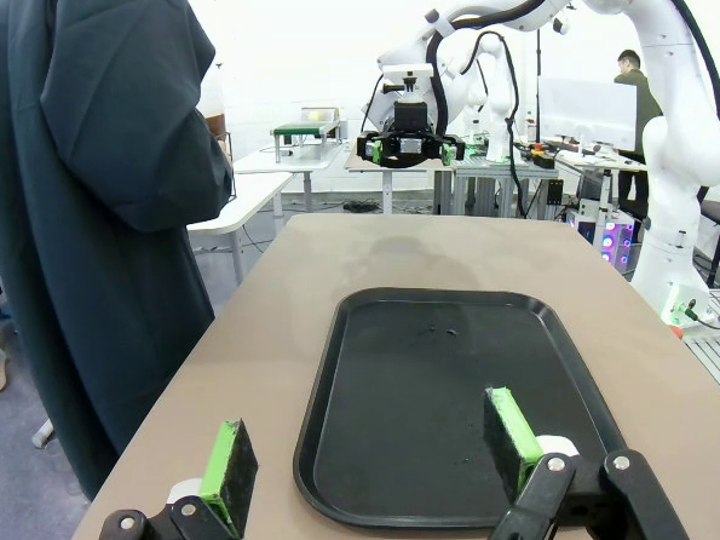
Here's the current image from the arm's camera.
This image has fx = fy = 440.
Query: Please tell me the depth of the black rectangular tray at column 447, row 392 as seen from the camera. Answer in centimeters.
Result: 39.2
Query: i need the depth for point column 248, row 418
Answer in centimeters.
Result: 36.3
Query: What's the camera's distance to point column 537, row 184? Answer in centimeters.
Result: 249.5
